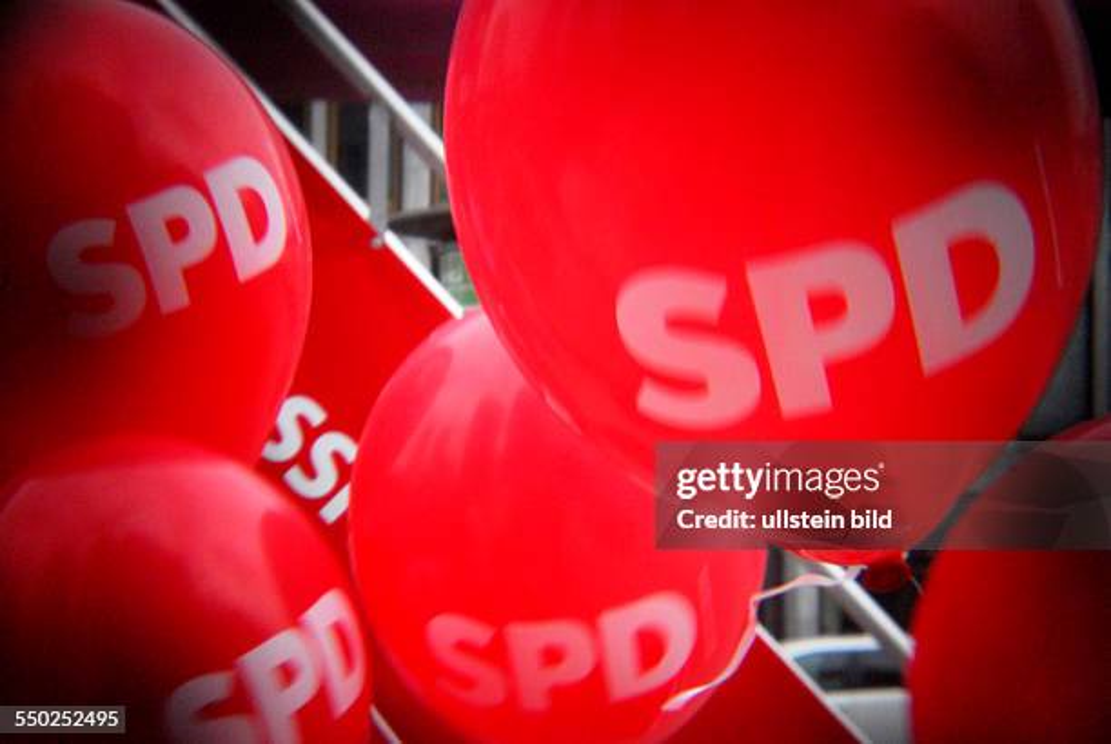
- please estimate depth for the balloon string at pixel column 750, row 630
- The depth at the balloon string at pixel column 750, row 630 is 93.7 cm.
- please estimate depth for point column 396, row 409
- The depth at point column 396, row 409 is 91.5 cm.
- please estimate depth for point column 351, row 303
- The depth at point column 351, row 303 is 103.0 cm.
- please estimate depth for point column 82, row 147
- The depth at point column 82, row 147 is 86.6 cm.
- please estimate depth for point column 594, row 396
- The depth at point column 594, row 396 is 79.0 cm.
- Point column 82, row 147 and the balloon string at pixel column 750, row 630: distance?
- Between point column 82, row 147 and the balloon string at pixel column 750, row 630, the distance is 43.9 cm.
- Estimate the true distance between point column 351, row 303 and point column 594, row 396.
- As the crow flies, point column 351, row 303 to point column 594, row 396 is 28.4 cm.
